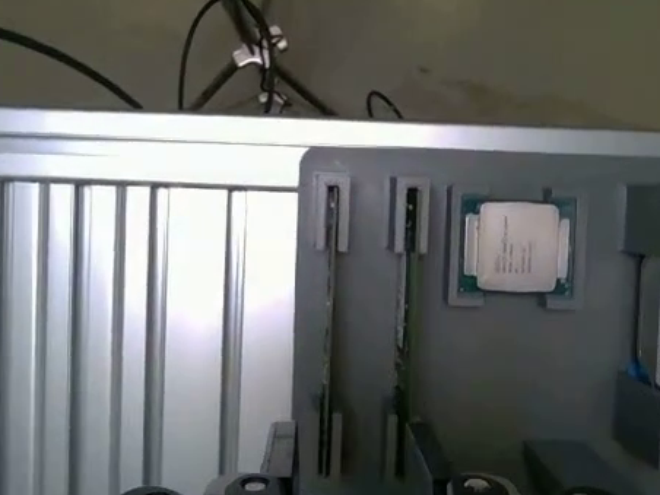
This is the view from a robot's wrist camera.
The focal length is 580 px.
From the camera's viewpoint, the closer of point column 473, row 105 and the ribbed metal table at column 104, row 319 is the ribbed metal table at column 104, row 319.
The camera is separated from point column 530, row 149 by eleven inches.
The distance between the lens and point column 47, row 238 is eleven inches.
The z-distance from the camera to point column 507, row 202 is eleven inches.
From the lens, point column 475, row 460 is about twelve inches away.
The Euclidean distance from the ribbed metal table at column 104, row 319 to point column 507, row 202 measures eight inches.
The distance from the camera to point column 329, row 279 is eleven inches.
